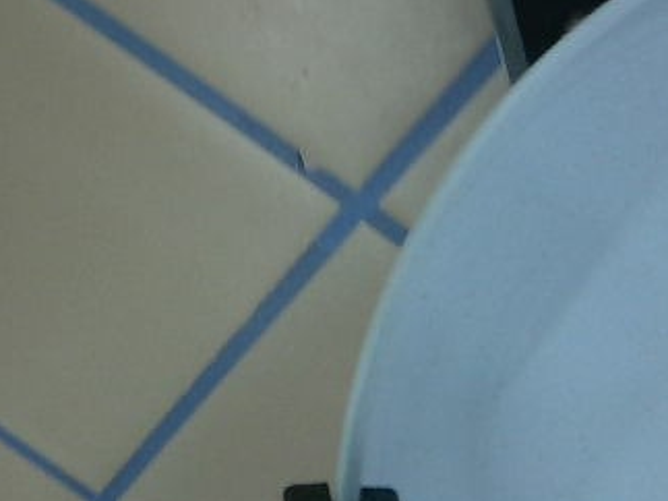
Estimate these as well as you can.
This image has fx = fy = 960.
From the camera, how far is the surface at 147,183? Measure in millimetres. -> 377mm from the camera.
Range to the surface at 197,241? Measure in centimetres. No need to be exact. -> It's 38cm away.
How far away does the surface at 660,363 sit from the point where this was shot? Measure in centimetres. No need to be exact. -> 20cm.
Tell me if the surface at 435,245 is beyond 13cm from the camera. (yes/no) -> yes
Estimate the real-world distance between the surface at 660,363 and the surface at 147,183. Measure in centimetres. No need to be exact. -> That's roughly 23cm.
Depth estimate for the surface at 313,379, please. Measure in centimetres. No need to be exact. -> The surface at 313,379 sits about 40cm away.
